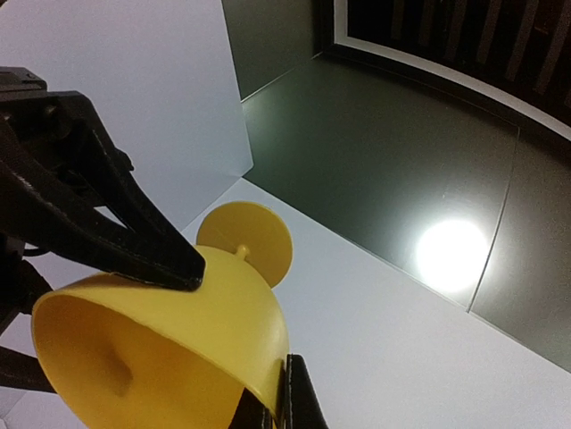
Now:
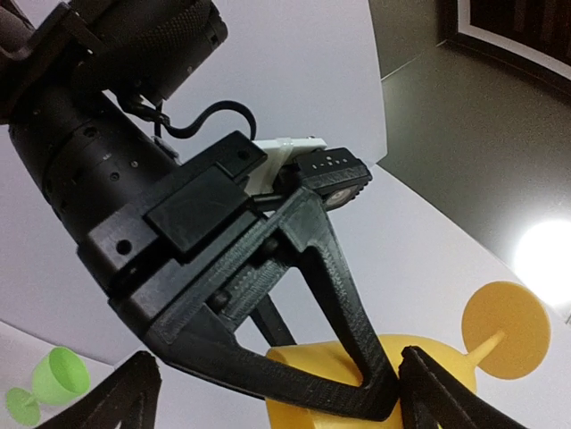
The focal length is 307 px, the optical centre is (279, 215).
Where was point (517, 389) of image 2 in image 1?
[427, 387]
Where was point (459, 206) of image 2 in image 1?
[333, 210]
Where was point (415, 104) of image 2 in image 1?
[285, 114]
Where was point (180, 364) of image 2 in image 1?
on the gripper
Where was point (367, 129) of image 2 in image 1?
[226, 139]
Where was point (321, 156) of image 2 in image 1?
moved
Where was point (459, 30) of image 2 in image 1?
[336, 42]
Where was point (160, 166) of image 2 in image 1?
moved
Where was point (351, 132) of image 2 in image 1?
[208, 144]
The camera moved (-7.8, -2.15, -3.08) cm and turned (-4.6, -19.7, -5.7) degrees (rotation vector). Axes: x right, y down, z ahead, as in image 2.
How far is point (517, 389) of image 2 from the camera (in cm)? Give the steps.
In image 1: (427, 387)
Lens distortion: too large to triangulate
Estimated depth ≈ 40.7 cm
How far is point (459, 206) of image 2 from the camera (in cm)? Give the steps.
In image 1: (333, 210)
Lens distortion: too large to triangulate
Estimated depth ≈ 73.3 cm
